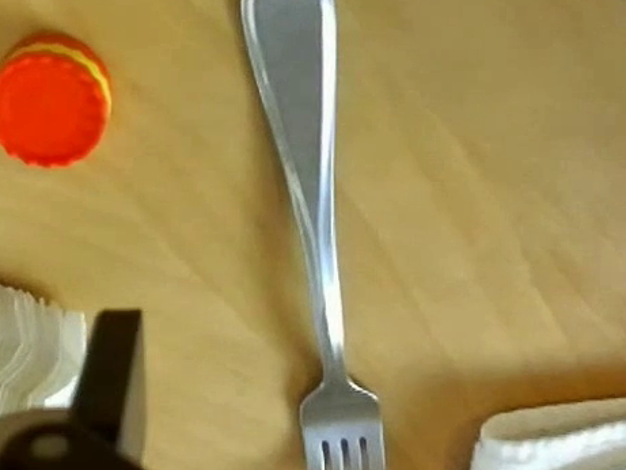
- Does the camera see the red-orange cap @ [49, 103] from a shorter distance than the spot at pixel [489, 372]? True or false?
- True.
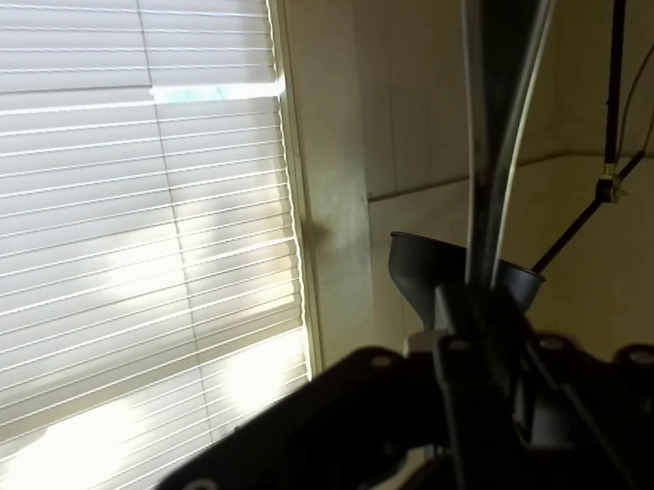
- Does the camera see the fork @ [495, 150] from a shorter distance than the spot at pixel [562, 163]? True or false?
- True.
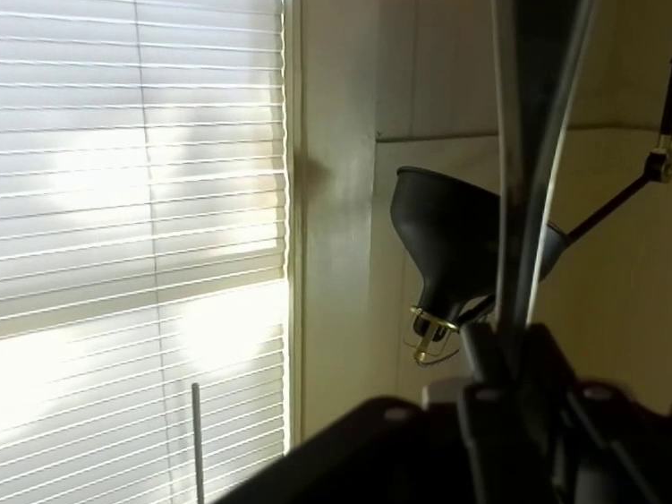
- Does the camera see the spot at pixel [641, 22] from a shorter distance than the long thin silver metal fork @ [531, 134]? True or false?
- False.
